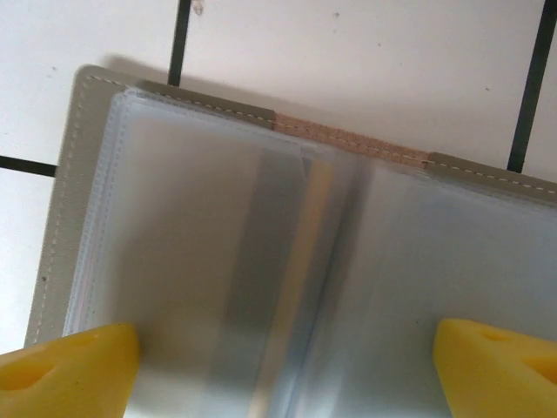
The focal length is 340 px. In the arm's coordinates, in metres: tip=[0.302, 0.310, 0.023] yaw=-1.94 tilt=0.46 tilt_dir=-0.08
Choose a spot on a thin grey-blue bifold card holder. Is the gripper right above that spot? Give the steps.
Thin grey-blue bifold card holder: pixel (62, 199)
Going straight down, the gripper lands at: (285, 339)
Gap right in the picture ≈ -0.072 m
Gap up in the picture ≈ 0.040 m
Picture right, in the arm's axes = (cos(yaw), sin(yaw)) = (cos(-1.94), sin(-1.94)) = (-0.361, -0.933)
Picture up, in the arm's axes = (-sin(yaw), cos(yaw)) = (0.933, -0.361)
Move = gap right × picture right + gap up × picture up = -0.072 × (-0.361, -0.933) + 0.040 × (0.933, -0.361) = (0.063, 0.053) m
New position = tip + move = (0.302, 0.310) + (0.063, 0.053) = (0.365, 0.363) m
Distance to move = √(0.063² + 0.053²) = 0.082 m
Lined up (within 0.02 m)? 0.082 ≥ 0.02, so no
